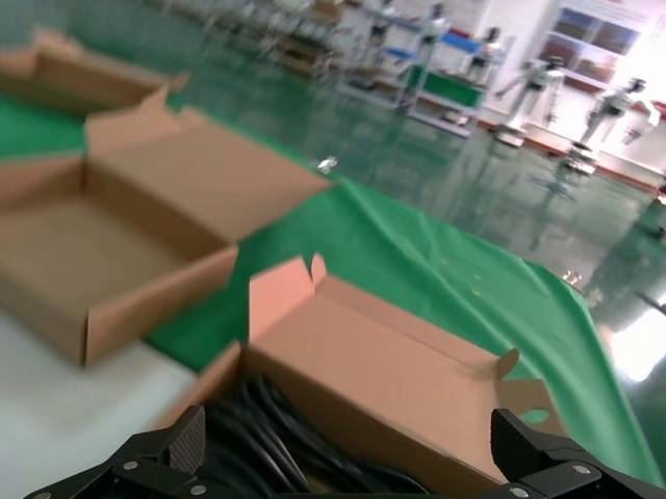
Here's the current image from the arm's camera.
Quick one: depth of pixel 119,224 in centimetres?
48.6
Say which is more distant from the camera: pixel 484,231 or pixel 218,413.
pixel 484,231
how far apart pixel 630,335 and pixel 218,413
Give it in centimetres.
259.4
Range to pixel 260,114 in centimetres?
329.3
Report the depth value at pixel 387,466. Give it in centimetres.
31.7
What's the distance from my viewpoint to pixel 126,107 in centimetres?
68.1
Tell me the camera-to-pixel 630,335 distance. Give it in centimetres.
220.6
